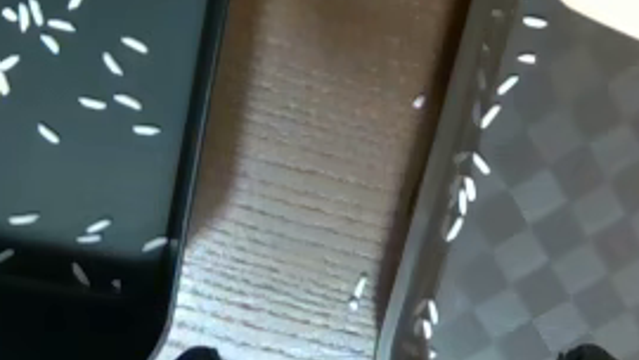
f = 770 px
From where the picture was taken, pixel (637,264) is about 21.3cm away.
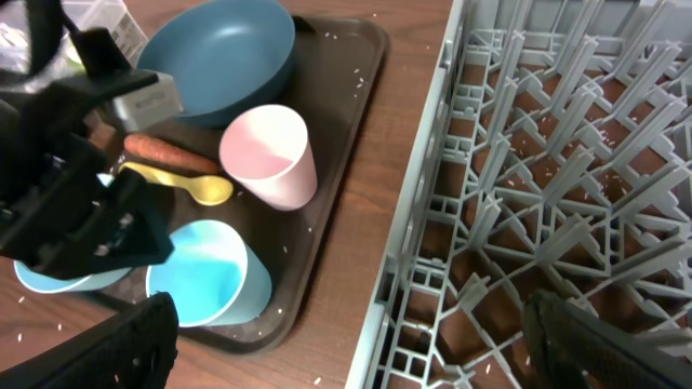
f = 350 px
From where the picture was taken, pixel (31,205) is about 16.8cm away.
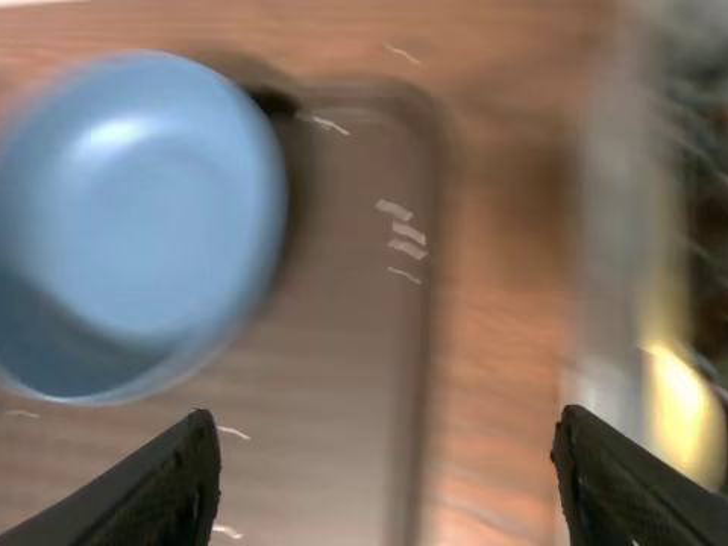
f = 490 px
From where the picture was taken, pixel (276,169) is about 31.4cm away.
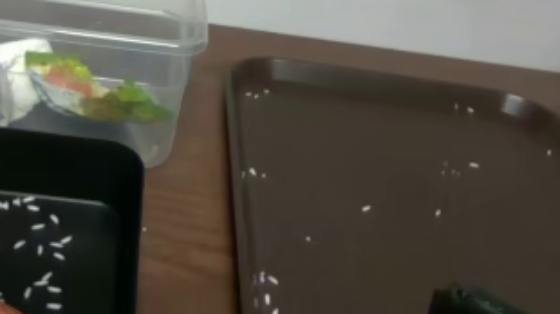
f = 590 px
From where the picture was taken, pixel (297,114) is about 48.7cm away.
